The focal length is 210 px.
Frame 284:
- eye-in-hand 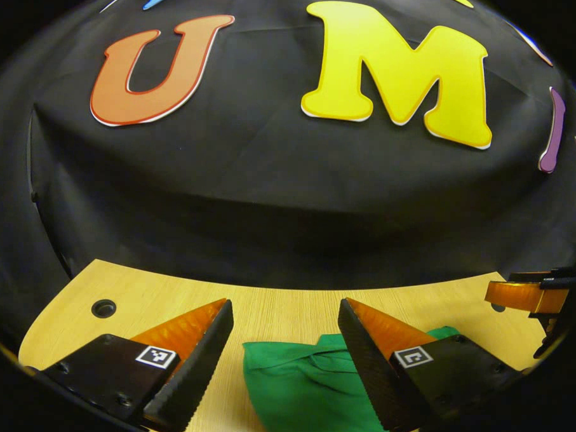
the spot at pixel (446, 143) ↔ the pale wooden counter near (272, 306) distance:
17.4 inches
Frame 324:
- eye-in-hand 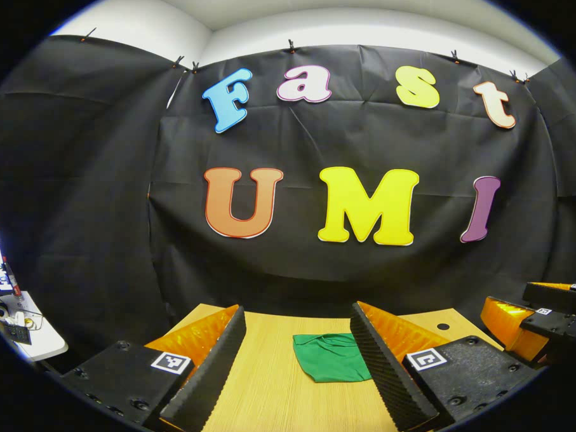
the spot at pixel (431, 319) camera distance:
21.3 inches
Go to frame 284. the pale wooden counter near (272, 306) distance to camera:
12.0 inches
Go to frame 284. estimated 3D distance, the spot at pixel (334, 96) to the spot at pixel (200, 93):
7.7 inches
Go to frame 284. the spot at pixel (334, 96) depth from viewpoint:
9.1 inches
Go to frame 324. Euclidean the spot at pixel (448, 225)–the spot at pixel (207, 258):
35.2 inches
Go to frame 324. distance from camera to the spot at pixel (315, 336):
21.0 inches
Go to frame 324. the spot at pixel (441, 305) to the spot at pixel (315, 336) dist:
21.5 inches
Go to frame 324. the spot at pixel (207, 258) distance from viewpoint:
27.5 inches
